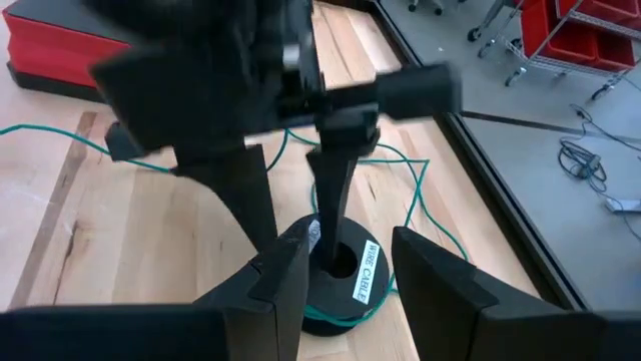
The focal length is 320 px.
(1) Measure the sideways offset of the small black spool from the jaws.
Solution: 0.1 inches left
(2) In the wrist cam, what up/down offset separates the end effector's pointing axis from the small black spool?
Solution: 2.4 inches down
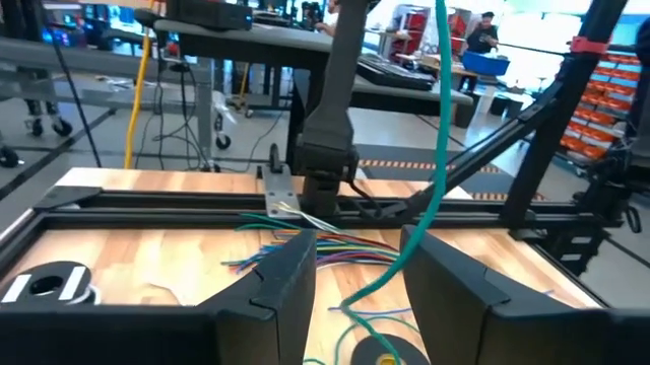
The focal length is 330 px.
(3) Measure the sideways offset of the spool at [51, 285] from the jaws.
Solution: 10.7 inches left
(4) In the wrist cam, what up/down offset separates the end effector's pointing axis from the spool at [51, 285]?
Solution: 5.4 inches down
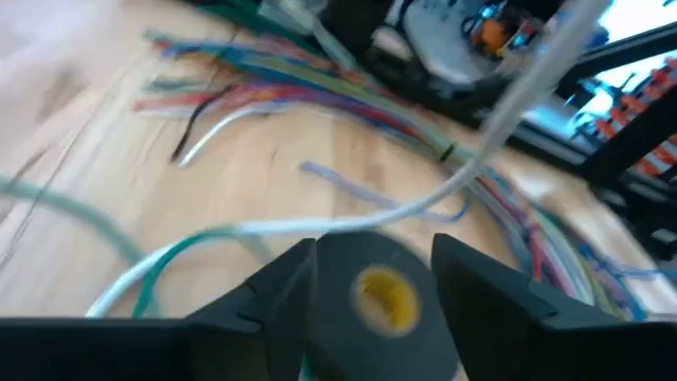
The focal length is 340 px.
(5) Measure the sideways offset of the spool at [379, 331] from the jaws.
Solution: 0.2 inches right
(6) In the wrist cam, what up/down offset separates the end effector's pointing axis from the spool at [379, 331]?
Solution: 1.6 inches down
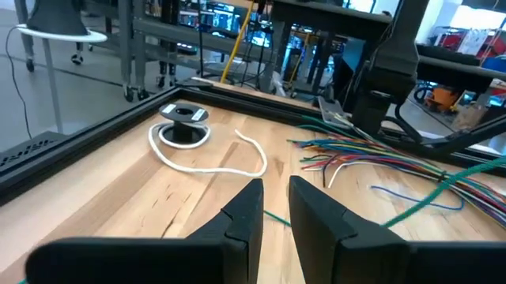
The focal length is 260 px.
(7) Measure the sideways offset of the black spool at [185, 113] from the jaws.
Solution: 4.4 inches left
